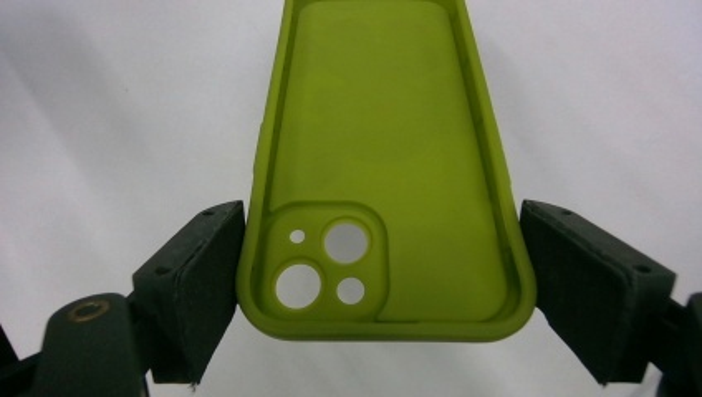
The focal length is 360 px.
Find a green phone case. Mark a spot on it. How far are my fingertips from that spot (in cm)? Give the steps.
Where the fingertips would meet: pixel (378, 219), depth ≈ 11.2 cm
Green phone case: pixel (384, 166), depth ≈ 11.2 cm
Ahead = object depth - fingertip depth = 11.2 - 11.2 = 0.0 cm
Right of the fingertips ≈ 0.2 cm
Down from the fingertips ≈ -1.7 cm
Distance = √(ahead² + right² + down²) = √(0.0² + 0.2² + (-1.7)²) = 1.7 cm
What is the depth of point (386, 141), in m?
0.12
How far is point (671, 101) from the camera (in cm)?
21.3
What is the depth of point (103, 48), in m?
0.22
